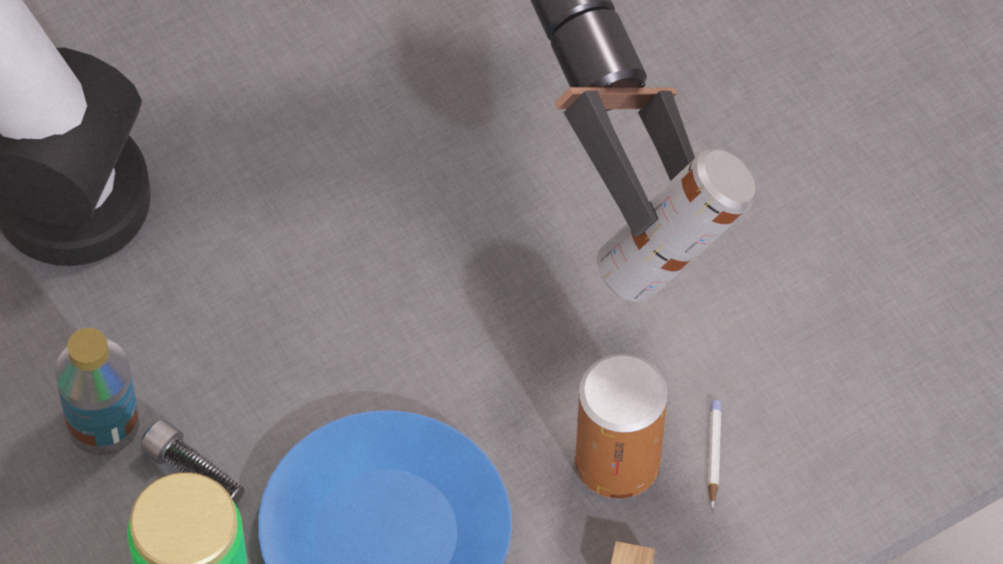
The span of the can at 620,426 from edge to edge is 0.2 ft.
